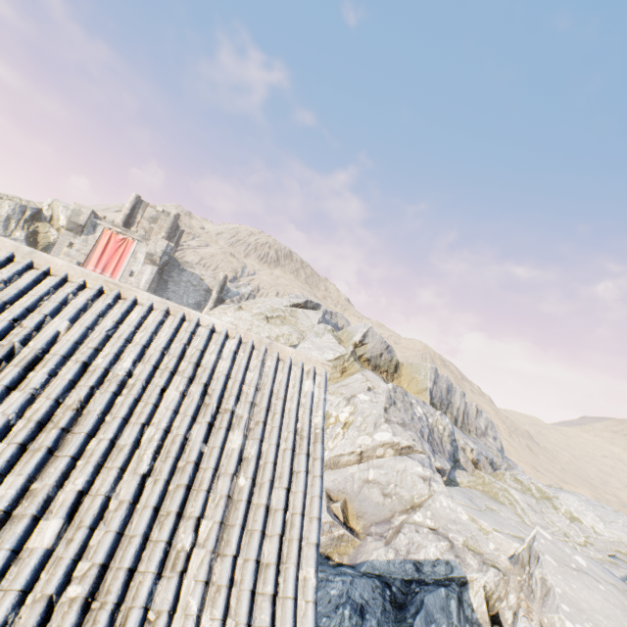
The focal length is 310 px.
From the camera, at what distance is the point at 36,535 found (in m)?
2.20

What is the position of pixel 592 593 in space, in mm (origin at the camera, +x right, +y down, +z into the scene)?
(6519, 6542, 7332)

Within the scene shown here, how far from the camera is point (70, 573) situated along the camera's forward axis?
2.13 meters

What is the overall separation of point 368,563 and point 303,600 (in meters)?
8.15

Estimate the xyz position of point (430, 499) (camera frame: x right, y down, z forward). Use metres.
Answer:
(4.05, 6.42, 10.84)

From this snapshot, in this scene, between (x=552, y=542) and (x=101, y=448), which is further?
(x=552, y=542)

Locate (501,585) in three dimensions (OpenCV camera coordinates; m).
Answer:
(5.04, 7.30, 8.41)

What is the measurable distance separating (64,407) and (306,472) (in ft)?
7.72

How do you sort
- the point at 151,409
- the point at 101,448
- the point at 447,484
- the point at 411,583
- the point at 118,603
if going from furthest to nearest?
1. the point at 447,484
2. the point at 411,583
3. the point at 151,409
4. the point at 101,448
5. the point at 118,603

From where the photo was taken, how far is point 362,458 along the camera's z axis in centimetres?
1423

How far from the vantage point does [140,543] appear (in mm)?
2377

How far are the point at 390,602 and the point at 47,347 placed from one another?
917cm

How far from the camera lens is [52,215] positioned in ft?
112

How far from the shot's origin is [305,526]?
9.84 feet

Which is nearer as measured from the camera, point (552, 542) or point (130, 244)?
point (552, 542)

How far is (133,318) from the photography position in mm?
3635

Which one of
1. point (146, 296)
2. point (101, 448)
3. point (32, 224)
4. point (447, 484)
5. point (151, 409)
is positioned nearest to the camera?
point (101, 448)

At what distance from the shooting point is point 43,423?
261 centimetres

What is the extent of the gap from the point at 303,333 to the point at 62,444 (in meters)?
29.7

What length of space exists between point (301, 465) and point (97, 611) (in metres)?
1.85

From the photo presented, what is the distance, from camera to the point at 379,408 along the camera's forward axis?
54.0ft

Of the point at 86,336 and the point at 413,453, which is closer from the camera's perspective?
the point at 86,336

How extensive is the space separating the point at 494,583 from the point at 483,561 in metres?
0.52
